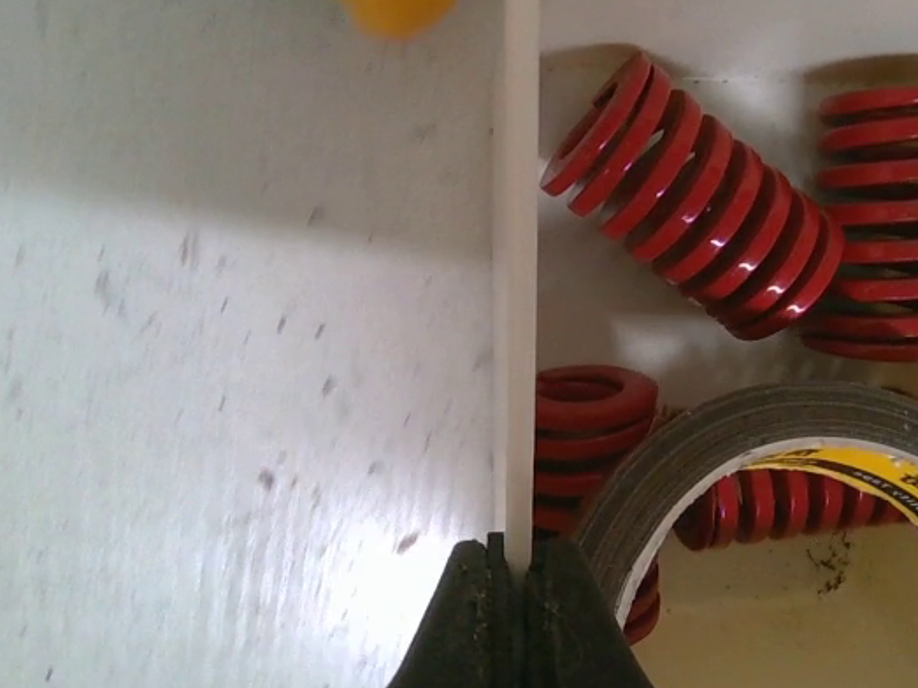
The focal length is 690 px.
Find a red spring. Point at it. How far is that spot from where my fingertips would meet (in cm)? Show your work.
Where the fingertips would meet: pixel (525, 580), depth ≈ 9.5 cm
Red spring: pixel (681, 192), depth ≈ 12.1 cm
Ahead = object depth - fingertip depth = 12.1 - 9.5 = 2.6 cm
Right of the fingertips ≈ 2.8 cm
Down from the fingertips ≈ -6.0 cm
Total distance = sqrt(ahead^2 + right^2 + down^2) = sqrt(2.6^2 + 2.8^2 + (-6.0)^2) = 7.1 cm
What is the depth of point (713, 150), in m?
0.120
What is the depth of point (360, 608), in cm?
16.2
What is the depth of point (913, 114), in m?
0.130
